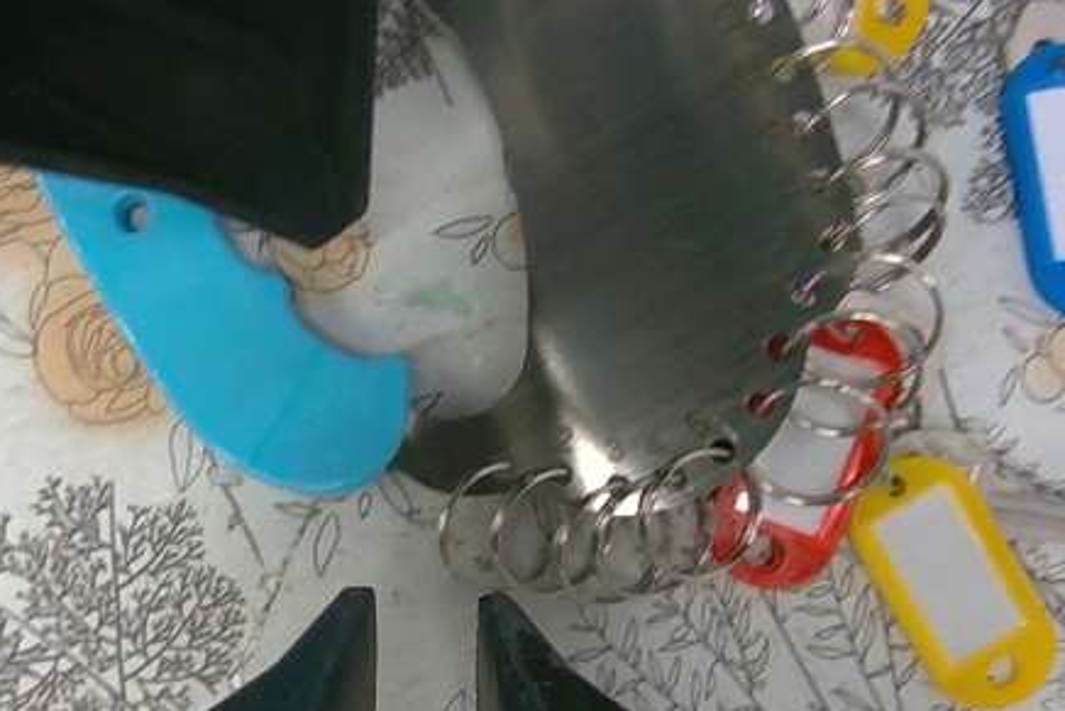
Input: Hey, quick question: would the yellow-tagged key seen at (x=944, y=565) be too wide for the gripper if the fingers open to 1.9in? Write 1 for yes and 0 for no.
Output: 0
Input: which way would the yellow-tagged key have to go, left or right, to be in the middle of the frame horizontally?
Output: left
